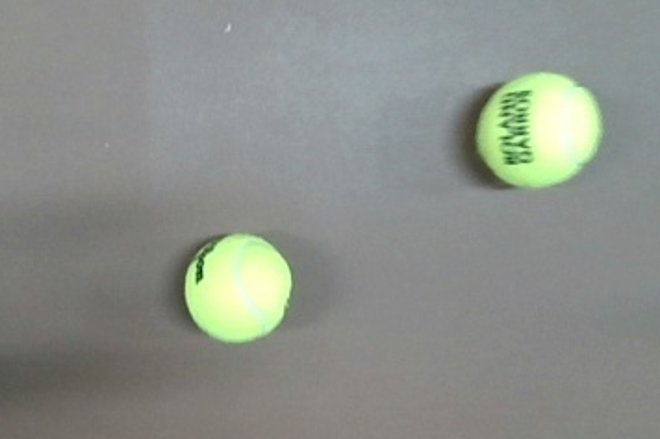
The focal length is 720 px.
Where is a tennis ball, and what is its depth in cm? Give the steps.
Location: (538, 130)
Opposite edges: (477, 129), (601, 129)
Apparent size = 601 − 477 = 124 px
Real size ≈ 7.1 cm
Distance = focal length × real size / apparent size = 720 × 7.1 / 124 = 41.2 cm
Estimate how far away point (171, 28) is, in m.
0.453
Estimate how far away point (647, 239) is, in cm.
48.8
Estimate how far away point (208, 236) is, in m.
0.483
